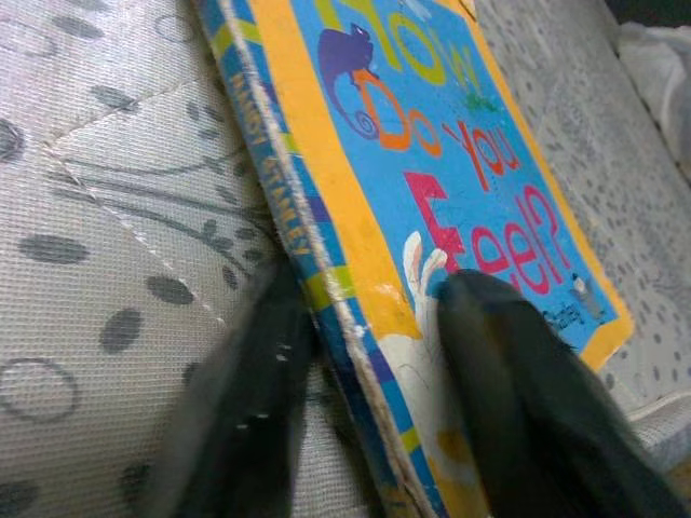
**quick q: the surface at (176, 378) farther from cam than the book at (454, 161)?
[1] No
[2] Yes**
[1]

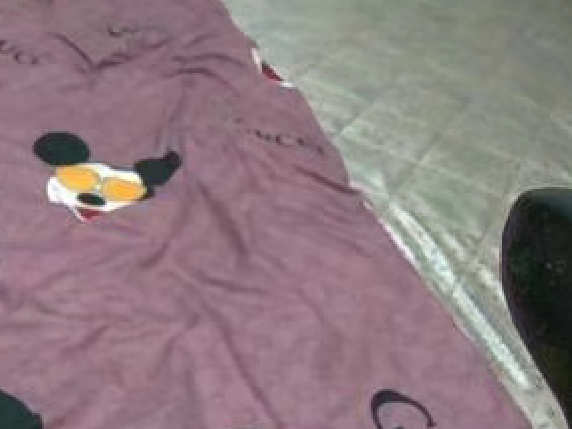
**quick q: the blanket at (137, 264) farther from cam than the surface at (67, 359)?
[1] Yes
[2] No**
[1]

